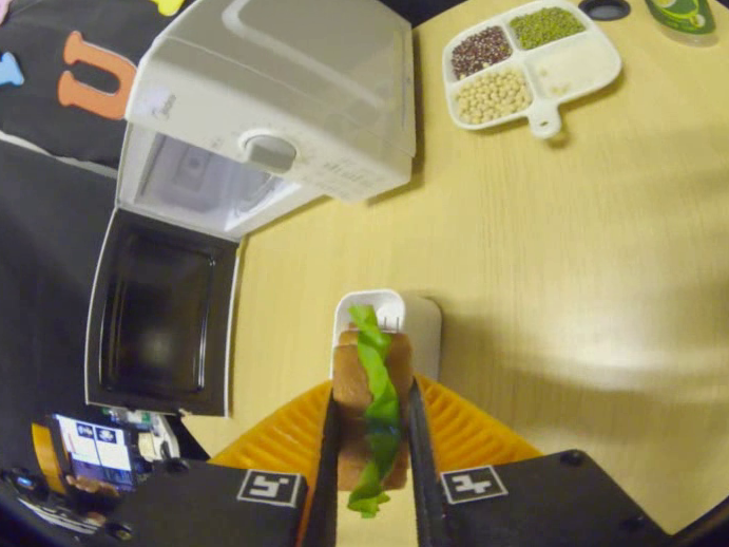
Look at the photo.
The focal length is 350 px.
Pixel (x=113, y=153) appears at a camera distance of 70.9cm.
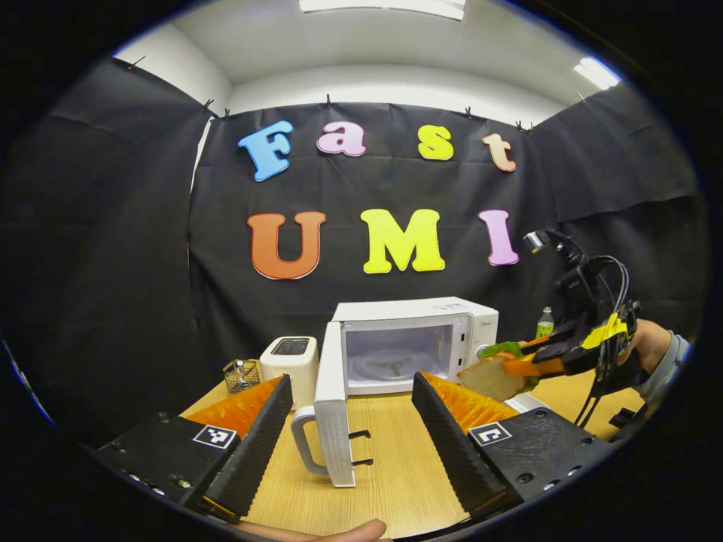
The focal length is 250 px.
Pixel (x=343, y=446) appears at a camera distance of 19.3cm.
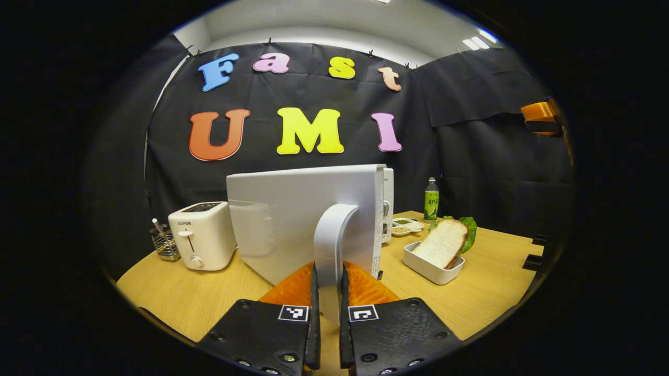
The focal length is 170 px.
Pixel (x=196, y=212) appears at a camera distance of 29.8cm.
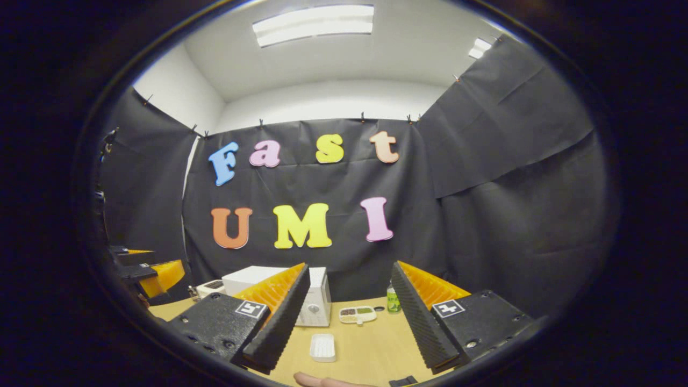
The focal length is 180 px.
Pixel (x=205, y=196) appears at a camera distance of 89.3cm.
